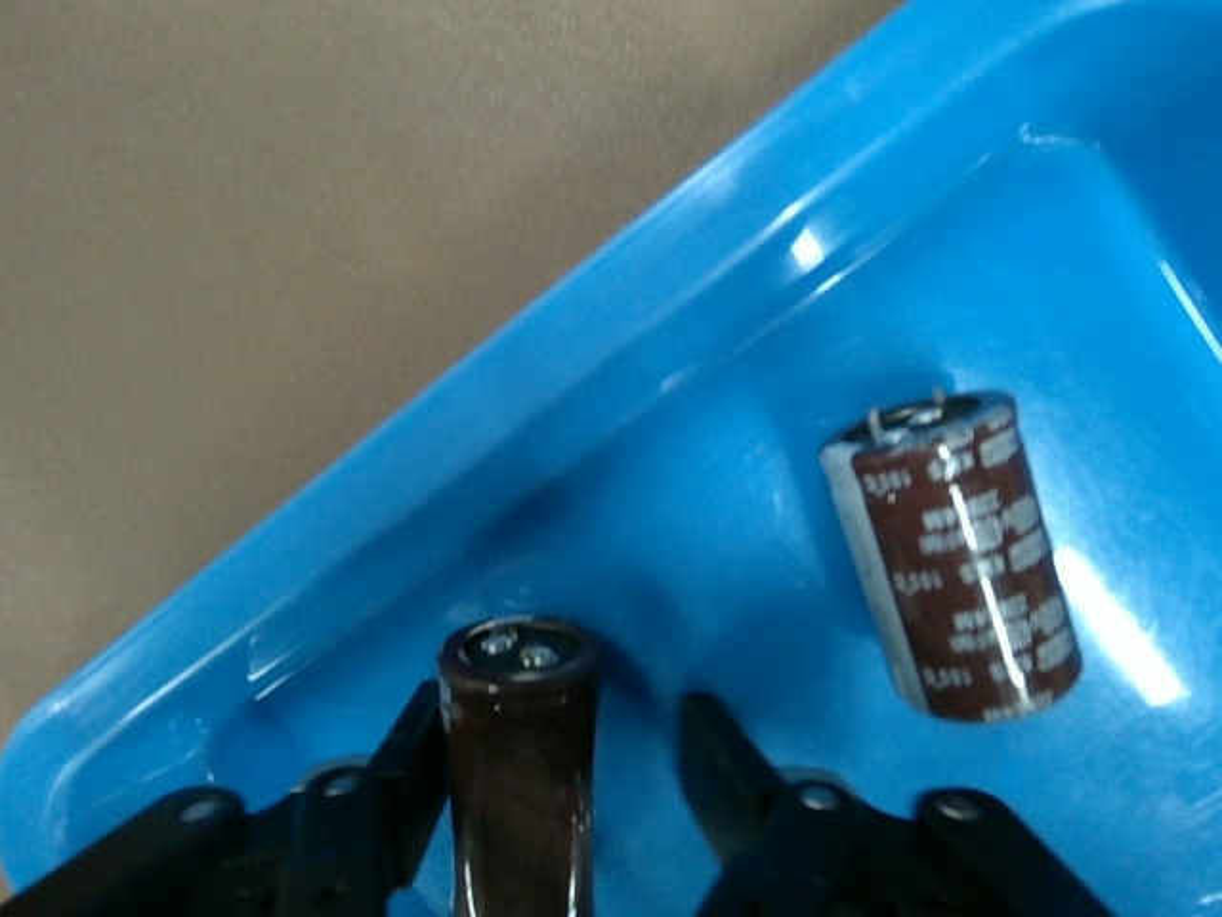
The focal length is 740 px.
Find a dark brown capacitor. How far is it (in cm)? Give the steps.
Position in the image: (520, 677)
Edge pixels: (451, 767), (590, 767)
Size in the image = 590 - 451 = 139 px
Actual size: about 2.3 cm
Distance = focal length * actual size / size in the image = 740 * 2.3 / 139 = 12.2 cm
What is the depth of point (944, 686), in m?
0.12
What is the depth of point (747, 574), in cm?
13.8
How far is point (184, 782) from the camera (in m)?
0.15
